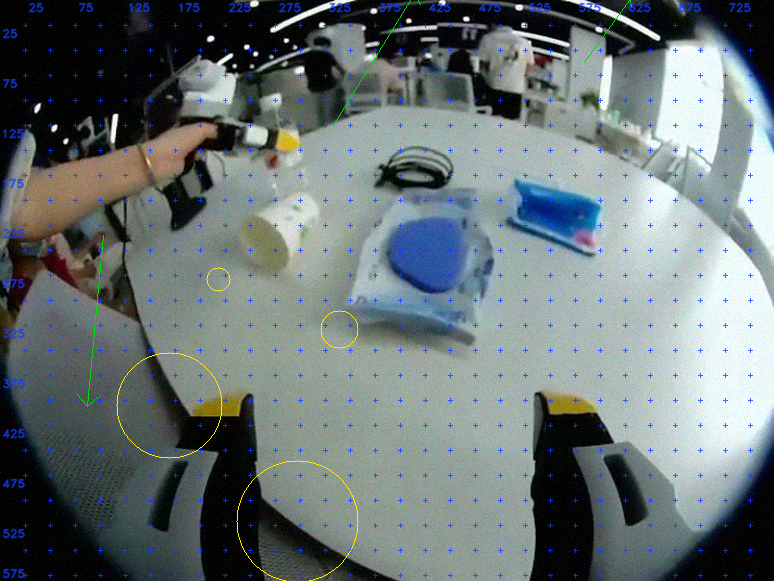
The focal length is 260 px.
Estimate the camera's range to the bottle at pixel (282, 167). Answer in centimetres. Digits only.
32.2
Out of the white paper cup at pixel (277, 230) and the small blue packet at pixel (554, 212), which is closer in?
white paper cup
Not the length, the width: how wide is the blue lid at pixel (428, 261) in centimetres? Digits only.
7.9
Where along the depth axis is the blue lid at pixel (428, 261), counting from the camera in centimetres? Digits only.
24.1
